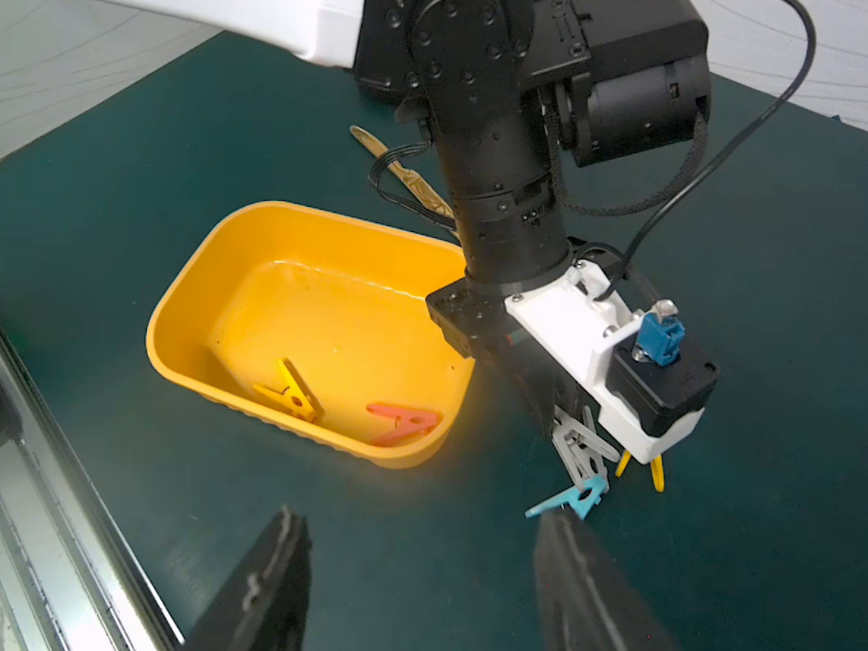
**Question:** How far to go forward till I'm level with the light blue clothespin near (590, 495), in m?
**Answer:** The light blue clothespin near (590, 495) is 0.185 m ahead.

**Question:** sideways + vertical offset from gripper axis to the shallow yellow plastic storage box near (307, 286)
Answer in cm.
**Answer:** To line the gripper up with the shallow yellow plastic storage box near (307, 286) in its own frame, it should move 9.7 cm to the left and 14.9 cm down.

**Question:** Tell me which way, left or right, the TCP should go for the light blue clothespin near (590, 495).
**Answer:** Right, as far as I can tell.

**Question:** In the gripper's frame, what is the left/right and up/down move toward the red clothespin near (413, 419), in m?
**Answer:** The alignment correction needed for the red clothespin near (413, 419) in the gripper frame is 0.002 m to the right and 0.191 m down.

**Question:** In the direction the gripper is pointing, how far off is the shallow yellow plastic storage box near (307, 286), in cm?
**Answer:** Approximately 35.8 cm.

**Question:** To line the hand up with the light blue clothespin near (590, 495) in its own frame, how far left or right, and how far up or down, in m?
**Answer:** The alignment correction needed for the light blue clothespin near (590, 495) in the gripper's frame is 0.123 m to the right and 0.204 m down.

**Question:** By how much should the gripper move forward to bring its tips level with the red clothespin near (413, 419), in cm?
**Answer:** Still 24.0 cm.

